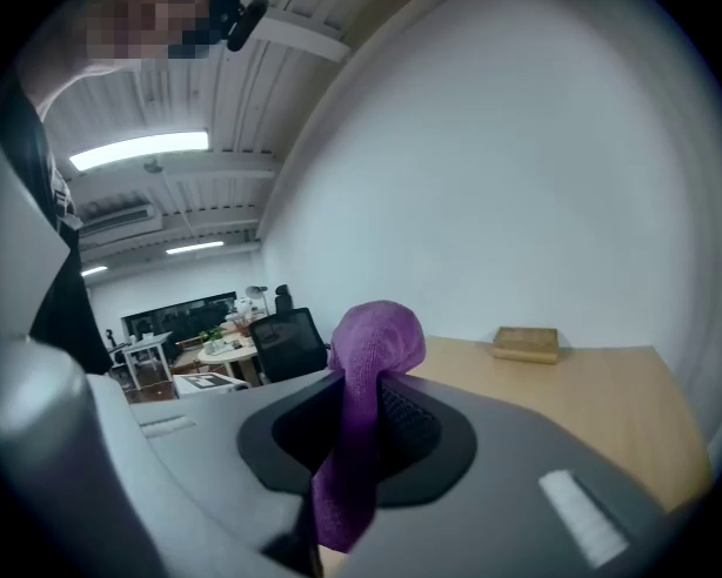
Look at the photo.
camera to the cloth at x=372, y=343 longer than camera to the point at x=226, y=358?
no
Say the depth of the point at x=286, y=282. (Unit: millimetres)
Somewhere near 2709 mm.
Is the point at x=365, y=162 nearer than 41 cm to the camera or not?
no
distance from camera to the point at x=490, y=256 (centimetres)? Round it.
Its depth is about 58 cm.
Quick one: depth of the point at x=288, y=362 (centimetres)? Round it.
Looks like 113 cm.
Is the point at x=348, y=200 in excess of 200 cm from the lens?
no
